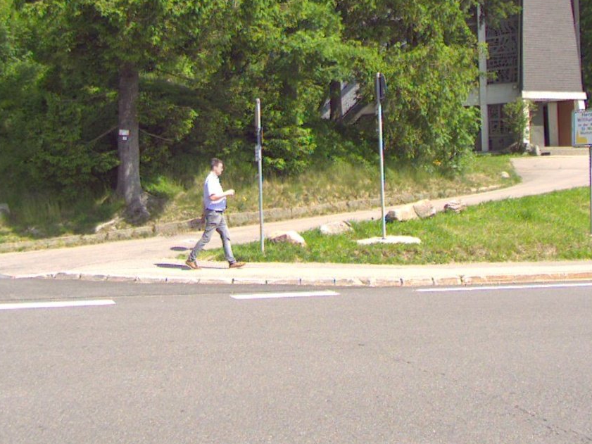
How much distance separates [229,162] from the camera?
63.5ft

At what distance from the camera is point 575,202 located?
61.5 ft

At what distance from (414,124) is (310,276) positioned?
45.3ft

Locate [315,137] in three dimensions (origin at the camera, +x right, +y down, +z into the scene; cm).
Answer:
(59, -255, 2172)

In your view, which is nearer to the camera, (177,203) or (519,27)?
(177,203)

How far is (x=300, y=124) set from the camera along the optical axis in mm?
19820

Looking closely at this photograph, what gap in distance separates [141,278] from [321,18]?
10.6 meters

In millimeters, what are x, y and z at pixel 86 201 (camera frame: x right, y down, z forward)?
(-5326, -485, 17137)

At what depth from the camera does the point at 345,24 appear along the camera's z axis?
70.9 feet

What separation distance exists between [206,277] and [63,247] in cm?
571

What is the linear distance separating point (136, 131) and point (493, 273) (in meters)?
10.4

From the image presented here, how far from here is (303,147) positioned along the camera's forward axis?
19702 millimetres

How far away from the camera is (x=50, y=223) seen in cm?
1639

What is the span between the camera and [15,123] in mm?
18857

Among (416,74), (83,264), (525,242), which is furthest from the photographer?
(416,74)

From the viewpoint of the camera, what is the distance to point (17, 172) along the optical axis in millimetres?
19170

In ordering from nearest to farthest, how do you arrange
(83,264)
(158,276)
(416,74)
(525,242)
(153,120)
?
(158,276)
(83,264)
(525,242)
(153,120)
(416,74)

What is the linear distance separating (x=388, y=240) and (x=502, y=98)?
83.5 ft

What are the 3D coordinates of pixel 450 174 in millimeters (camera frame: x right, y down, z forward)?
(4996, -1543, 23394)

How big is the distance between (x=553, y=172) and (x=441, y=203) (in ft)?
33.5

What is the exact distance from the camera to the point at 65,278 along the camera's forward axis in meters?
10.1

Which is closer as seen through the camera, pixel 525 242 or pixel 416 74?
pixel 525 242

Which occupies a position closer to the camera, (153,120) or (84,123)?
(84,123)
